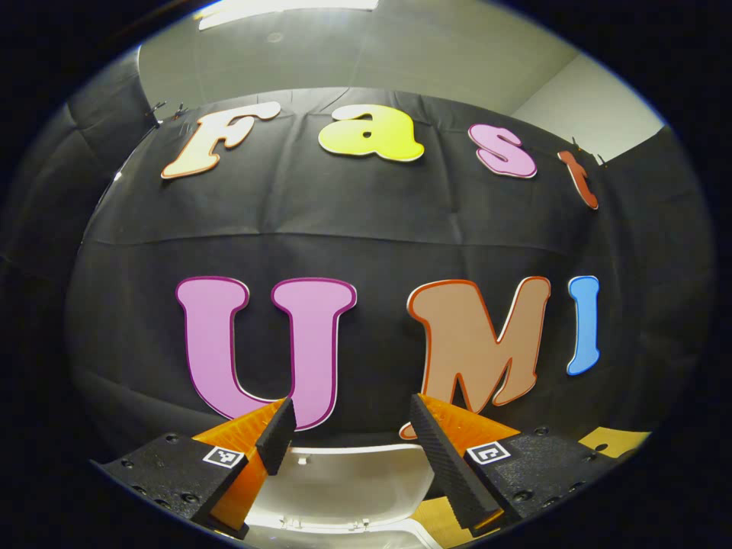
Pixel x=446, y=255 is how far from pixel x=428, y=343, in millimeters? 160 mm
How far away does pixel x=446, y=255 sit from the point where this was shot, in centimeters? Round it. 37 cm
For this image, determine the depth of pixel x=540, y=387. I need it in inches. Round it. 14 in
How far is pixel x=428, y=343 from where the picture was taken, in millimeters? 303 mm
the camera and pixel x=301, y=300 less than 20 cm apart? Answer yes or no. no
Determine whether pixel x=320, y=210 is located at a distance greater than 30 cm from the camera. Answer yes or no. yes
